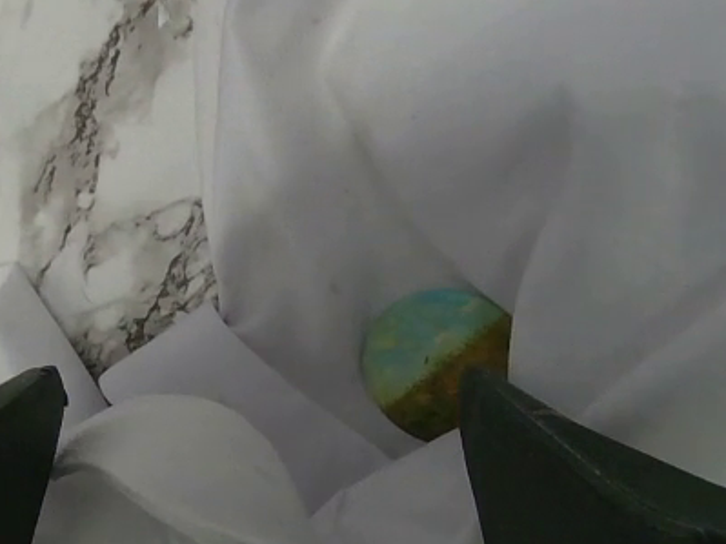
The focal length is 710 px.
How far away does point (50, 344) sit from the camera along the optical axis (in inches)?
8.79

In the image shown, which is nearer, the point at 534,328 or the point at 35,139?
the point at 534,328

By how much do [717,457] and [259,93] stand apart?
0.449ft

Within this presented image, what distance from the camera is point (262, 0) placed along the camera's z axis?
0.177 metres

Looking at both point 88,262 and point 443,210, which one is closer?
point 443,210

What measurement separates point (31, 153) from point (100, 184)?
2.6 cm

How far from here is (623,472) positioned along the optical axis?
0.092m

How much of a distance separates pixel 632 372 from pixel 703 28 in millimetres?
73

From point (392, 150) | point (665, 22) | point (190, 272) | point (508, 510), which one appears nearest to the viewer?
point (508, 510)

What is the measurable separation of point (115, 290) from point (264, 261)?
5.3 cm

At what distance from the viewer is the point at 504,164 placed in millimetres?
172

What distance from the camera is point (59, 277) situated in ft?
0.718

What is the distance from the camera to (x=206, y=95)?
0.188m

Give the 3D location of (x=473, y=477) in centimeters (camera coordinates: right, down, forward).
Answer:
(2.2, 4.0, 14.1)

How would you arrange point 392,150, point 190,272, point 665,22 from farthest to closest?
point 190,272, point 392,150, point 665,22

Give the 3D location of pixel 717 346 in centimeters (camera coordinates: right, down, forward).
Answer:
(7.5, 1.6, 15.9)

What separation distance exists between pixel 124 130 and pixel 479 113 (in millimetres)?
98

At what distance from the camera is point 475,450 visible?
0.458 feet

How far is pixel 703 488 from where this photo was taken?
8.8 centimetres

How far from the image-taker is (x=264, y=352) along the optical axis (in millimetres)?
203

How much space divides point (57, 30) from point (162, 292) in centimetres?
8.0

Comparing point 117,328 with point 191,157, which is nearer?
point 191,157

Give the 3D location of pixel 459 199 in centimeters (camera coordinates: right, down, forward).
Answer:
(2.3, -1.8, 17.8)
